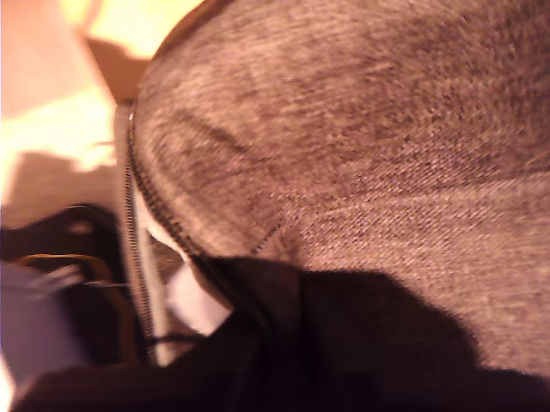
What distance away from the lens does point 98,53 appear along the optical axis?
0.31 meters

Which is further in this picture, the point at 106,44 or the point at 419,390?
the point at 106,44

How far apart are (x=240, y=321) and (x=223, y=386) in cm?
3.2

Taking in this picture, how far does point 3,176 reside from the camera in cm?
93.0

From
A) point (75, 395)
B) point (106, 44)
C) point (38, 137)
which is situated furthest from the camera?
point (38, 137)

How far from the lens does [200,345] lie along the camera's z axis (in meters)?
0.09

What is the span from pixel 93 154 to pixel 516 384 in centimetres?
109.0

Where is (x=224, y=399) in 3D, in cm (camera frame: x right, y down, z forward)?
(-0.9, 3.2, 6.5)

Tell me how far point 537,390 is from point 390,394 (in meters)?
0.02

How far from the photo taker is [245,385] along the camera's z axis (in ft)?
0.26

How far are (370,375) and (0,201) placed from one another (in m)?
1.08

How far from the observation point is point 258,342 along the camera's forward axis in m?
0.09

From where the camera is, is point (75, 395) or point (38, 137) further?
point (38, 137)

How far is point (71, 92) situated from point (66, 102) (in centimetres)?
3.0

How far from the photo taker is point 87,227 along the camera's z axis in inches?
34.41

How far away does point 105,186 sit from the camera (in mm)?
994

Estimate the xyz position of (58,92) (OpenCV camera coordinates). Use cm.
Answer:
(-55.2, -28.8, 96.8)

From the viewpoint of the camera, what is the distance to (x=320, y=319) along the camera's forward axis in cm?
9.9

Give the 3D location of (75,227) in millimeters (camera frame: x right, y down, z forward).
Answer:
(-455, 42, 866)

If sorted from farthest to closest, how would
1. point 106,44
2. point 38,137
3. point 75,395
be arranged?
point 38,137 → point 106,44 → point 75,395

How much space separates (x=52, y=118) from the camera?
38.69 inches

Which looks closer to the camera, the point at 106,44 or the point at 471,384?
the point at 471,384
